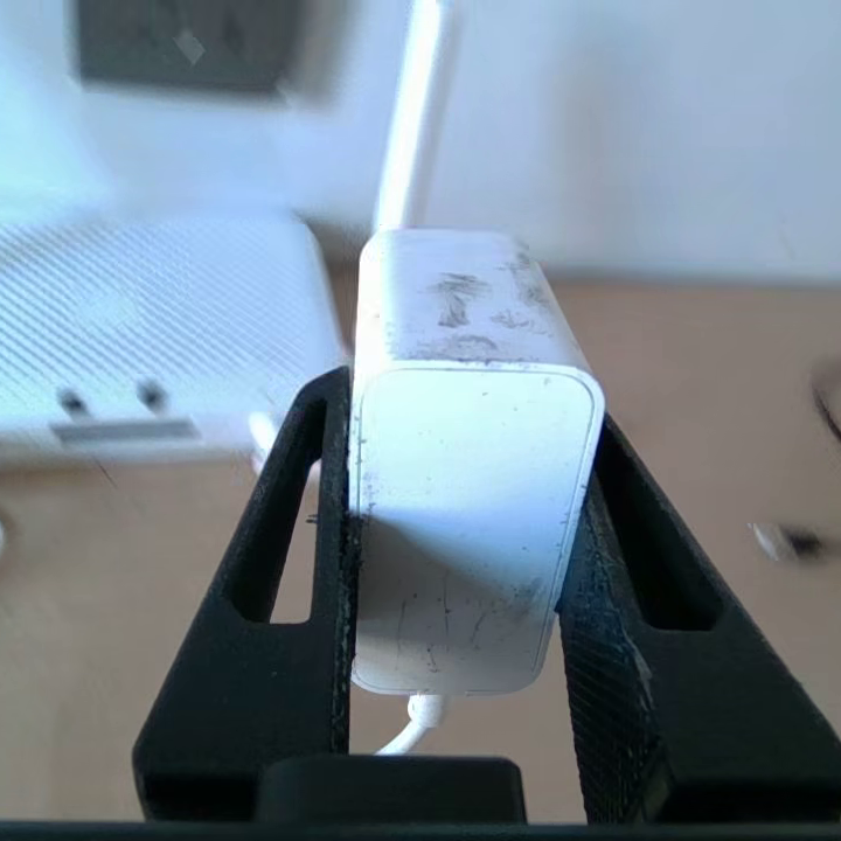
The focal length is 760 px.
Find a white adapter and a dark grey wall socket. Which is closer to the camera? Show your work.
White adapter: pixel (475, 428), depth ≈ 9.1 cm
Dark grey wall socket: pixel (206, 44), depth ≈ 30.3 cm
Comparison: 9.1 < 30.3
Answer: white adapter
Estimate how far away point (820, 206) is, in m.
0.50
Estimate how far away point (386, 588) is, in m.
0.10
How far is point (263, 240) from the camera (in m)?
0.38
